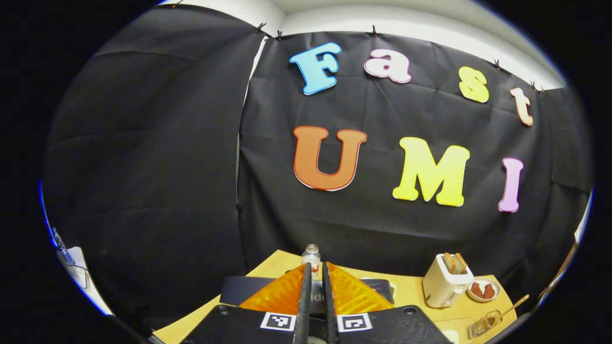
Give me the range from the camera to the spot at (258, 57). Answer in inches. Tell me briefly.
The z-distance from the camera to the spot at (258, 57) is 32.1 inches.
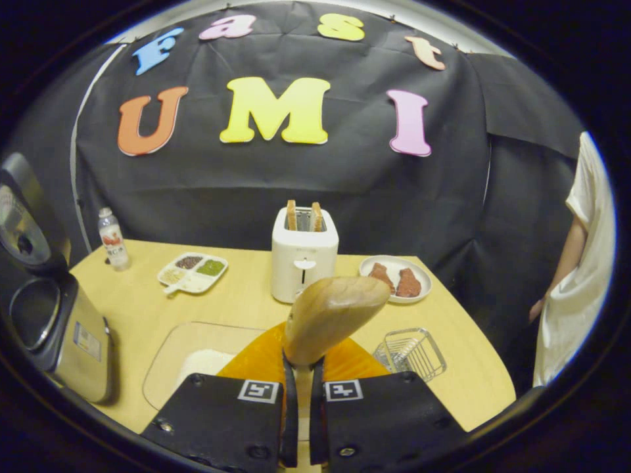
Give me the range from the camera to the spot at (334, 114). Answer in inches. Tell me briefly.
The z-distance from the camera to the spot at (334, 114) is 23.3 inches.
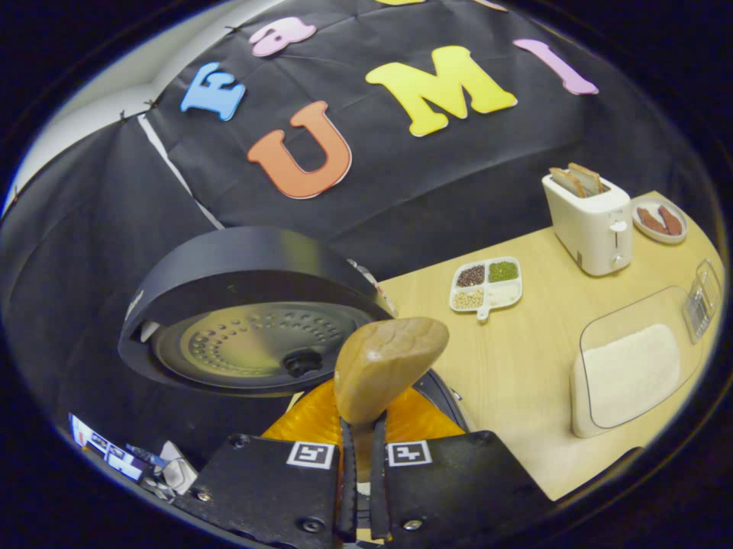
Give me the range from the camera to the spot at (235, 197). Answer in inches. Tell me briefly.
The z-distance from the camera to the spot at (235, 197) is 26.4 inches.
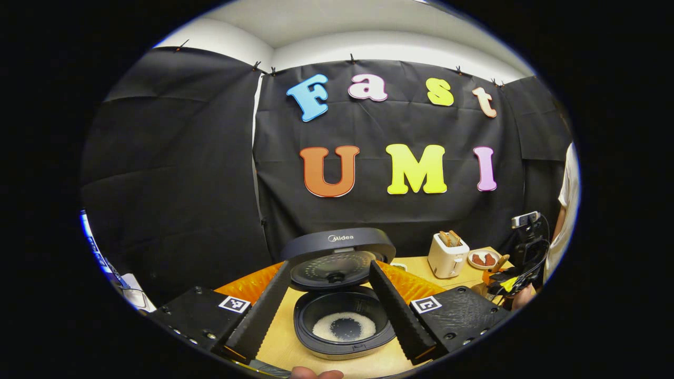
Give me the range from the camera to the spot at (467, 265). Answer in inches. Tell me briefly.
The z-distance from the camera to the spot at (467, 265) is 21.6 inches.
